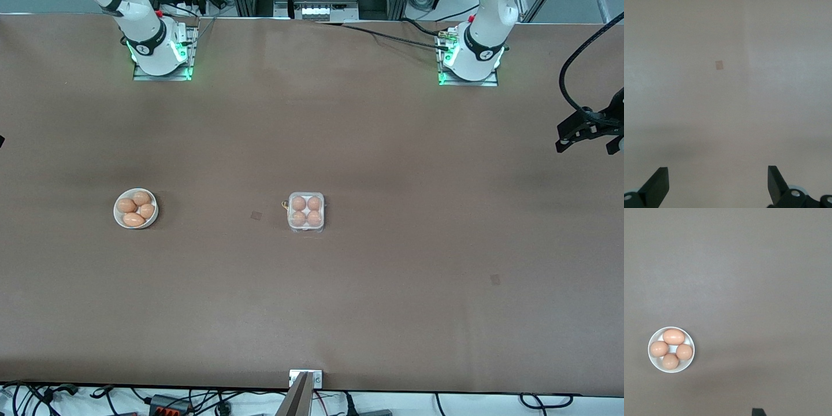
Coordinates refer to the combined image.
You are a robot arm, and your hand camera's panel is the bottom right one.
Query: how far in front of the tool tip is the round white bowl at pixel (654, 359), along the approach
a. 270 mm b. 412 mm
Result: b. 412 mm
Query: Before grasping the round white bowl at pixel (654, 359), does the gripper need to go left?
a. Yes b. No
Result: a. Yes
